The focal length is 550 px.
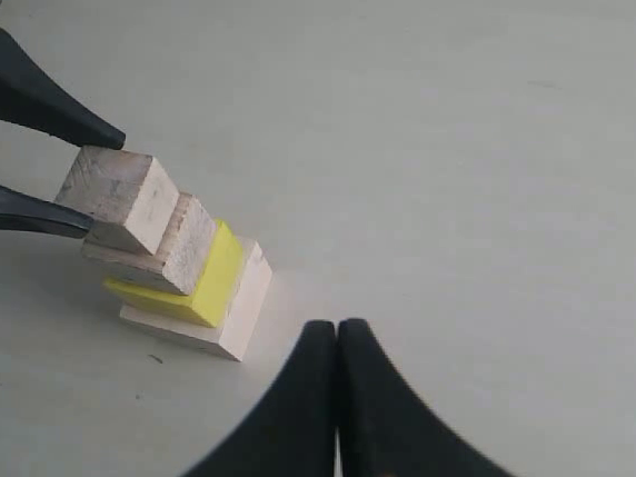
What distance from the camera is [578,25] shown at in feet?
1.85

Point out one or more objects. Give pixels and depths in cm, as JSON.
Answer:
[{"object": "tower", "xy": [188, 276], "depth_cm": 33.3}]

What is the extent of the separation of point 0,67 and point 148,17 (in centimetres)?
41.5

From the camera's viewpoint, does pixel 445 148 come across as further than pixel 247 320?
Yes

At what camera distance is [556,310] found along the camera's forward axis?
1.495 feet

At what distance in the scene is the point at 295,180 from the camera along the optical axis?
52.3cm

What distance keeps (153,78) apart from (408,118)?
0.27m

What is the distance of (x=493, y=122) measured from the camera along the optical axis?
529 millimetres

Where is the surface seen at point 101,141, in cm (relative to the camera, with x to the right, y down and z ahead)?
(-11.2, -5.0, 28.5)

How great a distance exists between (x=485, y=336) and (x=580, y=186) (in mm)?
169

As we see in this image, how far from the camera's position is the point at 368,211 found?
50.4 cm

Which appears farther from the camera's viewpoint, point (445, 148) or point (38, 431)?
point (445, 148)

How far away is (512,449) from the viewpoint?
0.42 m

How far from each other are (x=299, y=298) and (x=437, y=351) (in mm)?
123

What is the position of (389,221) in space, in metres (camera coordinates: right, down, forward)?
(0.066, -0.015, 0.498)

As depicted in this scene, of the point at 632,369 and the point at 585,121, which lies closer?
the point at 632,369

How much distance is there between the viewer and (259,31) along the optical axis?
1.959 feet

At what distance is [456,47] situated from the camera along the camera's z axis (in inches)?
22.33
